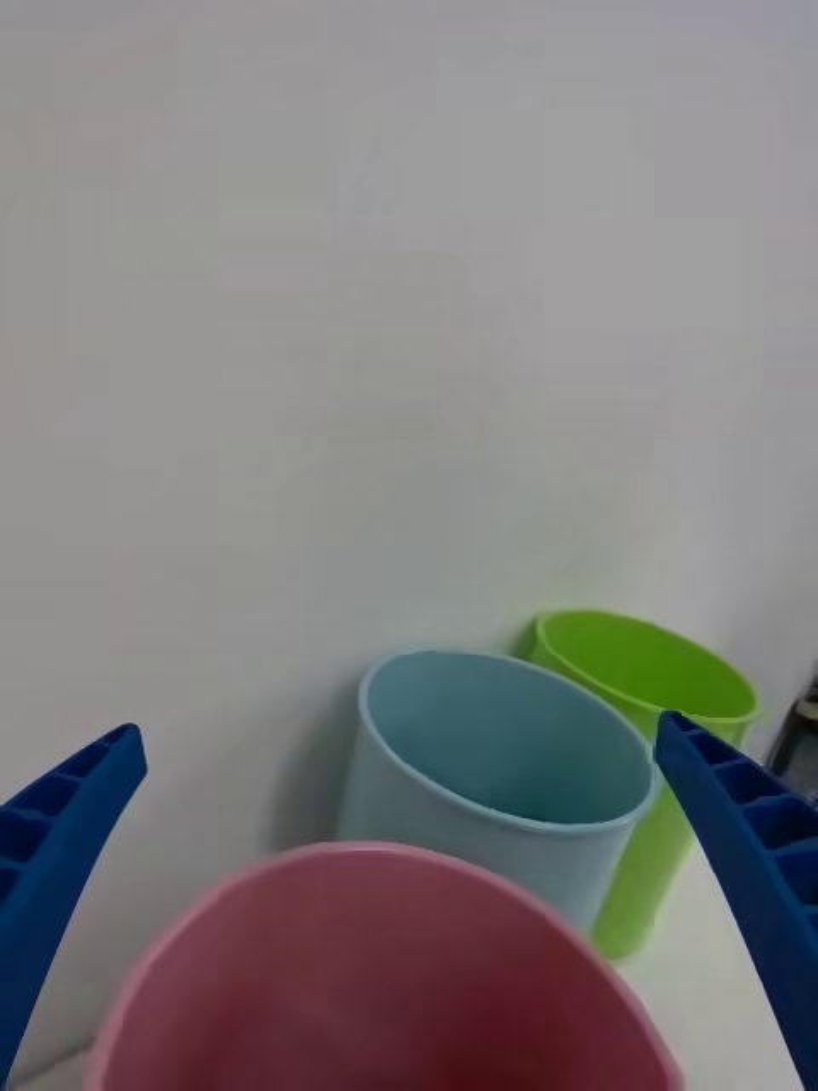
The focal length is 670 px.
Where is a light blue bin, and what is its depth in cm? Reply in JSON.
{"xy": [495, 774], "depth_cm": 46.2}
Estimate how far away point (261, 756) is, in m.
0.38
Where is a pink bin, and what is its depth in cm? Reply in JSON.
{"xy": [357, 972], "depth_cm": 26.1}
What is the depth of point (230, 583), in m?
0.33
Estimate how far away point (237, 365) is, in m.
0.29
